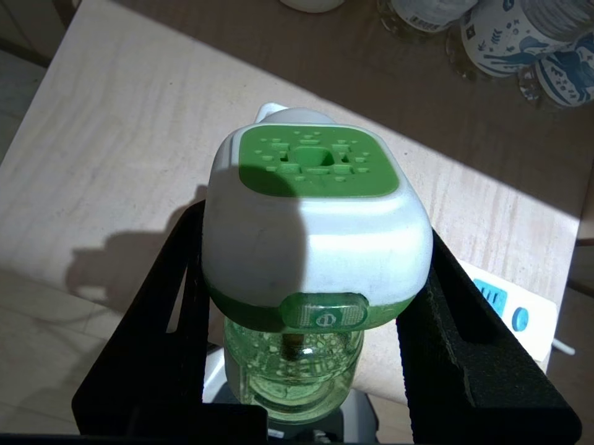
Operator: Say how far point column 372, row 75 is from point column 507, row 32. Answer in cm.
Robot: 10 cm
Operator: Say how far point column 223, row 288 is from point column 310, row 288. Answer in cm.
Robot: 2 cm
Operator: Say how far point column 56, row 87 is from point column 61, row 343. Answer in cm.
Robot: 79 cm
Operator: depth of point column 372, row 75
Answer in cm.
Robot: 35 cm
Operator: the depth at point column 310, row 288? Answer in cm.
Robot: 8 cm
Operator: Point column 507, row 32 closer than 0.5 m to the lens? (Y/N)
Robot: Y
